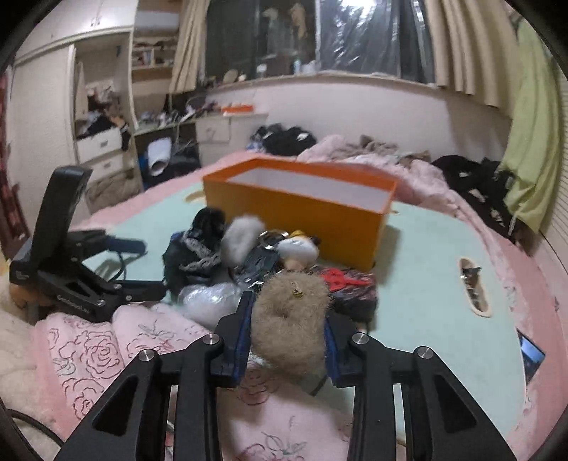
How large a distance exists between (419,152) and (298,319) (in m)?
1.421

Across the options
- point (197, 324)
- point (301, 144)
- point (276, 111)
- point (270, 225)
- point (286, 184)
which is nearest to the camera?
point (197, 324)

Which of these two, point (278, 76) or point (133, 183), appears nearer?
point (278, 76)

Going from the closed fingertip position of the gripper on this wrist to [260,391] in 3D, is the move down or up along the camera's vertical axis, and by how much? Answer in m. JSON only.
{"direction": "down", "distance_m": 0.043}

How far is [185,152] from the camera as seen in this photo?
5.489ft

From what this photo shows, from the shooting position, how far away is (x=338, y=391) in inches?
4.60

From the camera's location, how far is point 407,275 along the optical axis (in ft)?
0.685

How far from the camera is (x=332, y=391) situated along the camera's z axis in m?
0.117

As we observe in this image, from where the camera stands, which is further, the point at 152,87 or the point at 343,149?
the point at 152,87

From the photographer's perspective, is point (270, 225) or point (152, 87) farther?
point (152, 87)

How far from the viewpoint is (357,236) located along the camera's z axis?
197 millimetres

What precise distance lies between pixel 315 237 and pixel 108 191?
6.605 feet

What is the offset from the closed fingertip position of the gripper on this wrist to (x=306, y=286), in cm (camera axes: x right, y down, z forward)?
(1.0, -1.4, -2.2)

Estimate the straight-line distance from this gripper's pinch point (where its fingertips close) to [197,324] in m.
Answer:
0.072

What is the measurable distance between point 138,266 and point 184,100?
82.67 inches

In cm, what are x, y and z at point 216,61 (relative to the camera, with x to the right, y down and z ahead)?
(-67.9, -180.2, 158.0)

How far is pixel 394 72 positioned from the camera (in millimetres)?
943

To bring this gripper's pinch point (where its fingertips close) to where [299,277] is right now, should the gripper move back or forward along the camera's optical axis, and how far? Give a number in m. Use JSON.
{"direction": "back", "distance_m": 0.020}

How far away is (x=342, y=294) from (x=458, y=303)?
138mm

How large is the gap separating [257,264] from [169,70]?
268.3cm

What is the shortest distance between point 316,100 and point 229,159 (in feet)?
2.421

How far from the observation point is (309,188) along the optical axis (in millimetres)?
327

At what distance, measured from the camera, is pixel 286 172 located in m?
0.338

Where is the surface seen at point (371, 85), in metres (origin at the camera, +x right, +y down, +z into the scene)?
(0.556, -0.984, 1.054)

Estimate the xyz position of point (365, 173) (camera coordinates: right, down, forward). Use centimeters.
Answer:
(11.1, -9.2, 27.8)

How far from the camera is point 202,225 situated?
0.180 metres

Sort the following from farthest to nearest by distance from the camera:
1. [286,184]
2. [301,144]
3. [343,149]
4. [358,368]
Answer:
[301,144] → [343,149] → [286,184] → [358,368]
